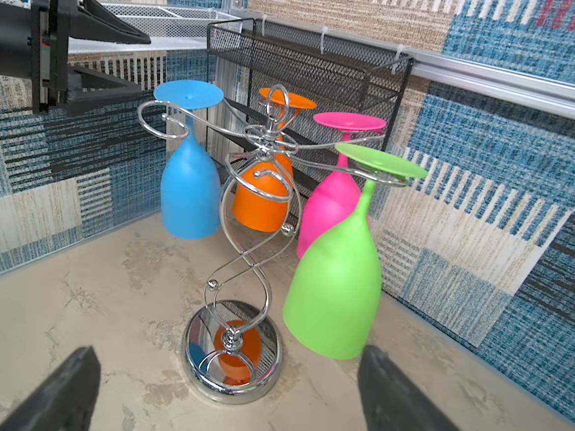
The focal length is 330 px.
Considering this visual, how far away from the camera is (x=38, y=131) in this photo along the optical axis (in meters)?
0.494

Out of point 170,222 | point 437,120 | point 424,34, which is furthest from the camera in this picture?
point 437,120

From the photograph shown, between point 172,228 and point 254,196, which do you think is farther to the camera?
point 254,196

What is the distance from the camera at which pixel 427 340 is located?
612 mm

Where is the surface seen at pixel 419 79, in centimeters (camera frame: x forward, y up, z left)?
(54.3, 20.0, -19.9)

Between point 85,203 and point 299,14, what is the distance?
1.816 ft

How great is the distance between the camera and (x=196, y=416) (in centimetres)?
42.4

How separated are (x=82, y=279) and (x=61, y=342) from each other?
0.114 meters

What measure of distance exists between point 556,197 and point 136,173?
71.4 cm

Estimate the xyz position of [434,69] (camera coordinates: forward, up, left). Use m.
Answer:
(0.485, 0.191, -0.196)

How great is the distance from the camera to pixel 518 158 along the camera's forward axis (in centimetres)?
51.3

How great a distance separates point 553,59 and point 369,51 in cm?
21.2

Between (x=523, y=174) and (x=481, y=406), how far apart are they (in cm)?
30.7

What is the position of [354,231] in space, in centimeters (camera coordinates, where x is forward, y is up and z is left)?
(31.2, -1.2, -5.5)

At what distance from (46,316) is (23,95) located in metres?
0.331

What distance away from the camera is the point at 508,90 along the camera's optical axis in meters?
0.446

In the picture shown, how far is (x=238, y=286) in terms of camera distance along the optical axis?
23.63 inches

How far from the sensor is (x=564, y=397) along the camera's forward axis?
0.587 meters

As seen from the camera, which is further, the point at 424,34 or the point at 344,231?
the point at 424,34

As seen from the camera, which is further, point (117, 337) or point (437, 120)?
point (437, 120)

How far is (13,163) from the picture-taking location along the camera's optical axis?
1.591 ft

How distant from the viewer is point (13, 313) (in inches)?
17.79

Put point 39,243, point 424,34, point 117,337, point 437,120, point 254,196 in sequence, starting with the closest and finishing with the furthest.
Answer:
point 254,196 → point 117,337 → point 424,34 → point 437,120 → point 39,243
